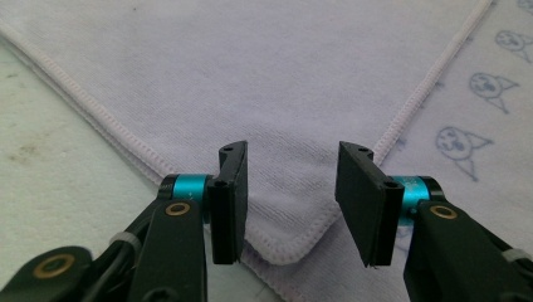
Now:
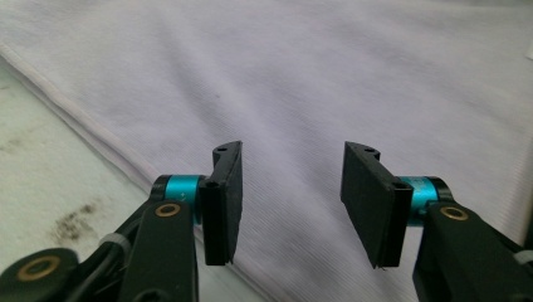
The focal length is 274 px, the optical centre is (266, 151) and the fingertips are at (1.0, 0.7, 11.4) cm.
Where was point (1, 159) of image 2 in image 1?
[13, 171]
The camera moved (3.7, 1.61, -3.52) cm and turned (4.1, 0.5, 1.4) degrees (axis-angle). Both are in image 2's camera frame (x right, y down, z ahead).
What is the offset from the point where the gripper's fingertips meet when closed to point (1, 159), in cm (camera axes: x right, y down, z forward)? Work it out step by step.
Match in image 1: (13, 171)
Lens distortion: small
With the camera's turn undone = (13, 171) rotated by (-4.1, -0.5, -1.4) degrees = (7, 197)
Disparity in y = 197 - 159 = 38 px
Pixels from centre = 197 - 151 = 46 px
Depth = (focal length × move down - pixels from centre × move ahead) / disparity = (274 × 1.61 - 46 × (-3.52)) / 38 = (441.14 - (-161.92)) / 38 = 603.06 / 38 = 15.9 cm
Right of the camera = (x - centre x) × depth / focal length = (1 - 266) × 15.9 / 274 = -15.4 cm
Down from the camera = (y - centre y) × depth / focal length = (159 - 151) × 15.9 / 274 = 0.5 cm
Offset = (right, down, depth) - fingertips = (-15.4, 0.5, 15.9) - (1.0, 0.7, 11.4) = (-16.4, -0.2, 4.5) cm
Between the fingers? no
